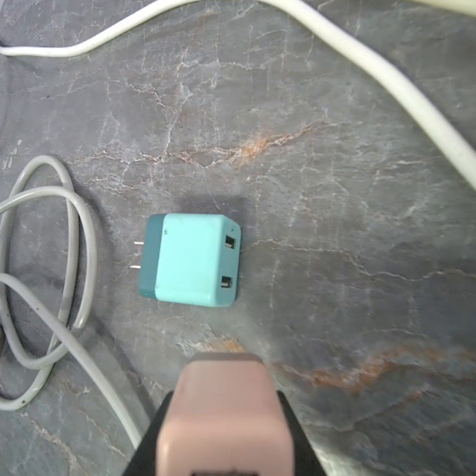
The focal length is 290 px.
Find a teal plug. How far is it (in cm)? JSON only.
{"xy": [188, 271], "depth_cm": 13.3}
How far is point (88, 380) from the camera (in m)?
0.189
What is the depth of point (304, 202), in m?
0.139
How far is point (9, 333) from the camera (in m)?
0.229
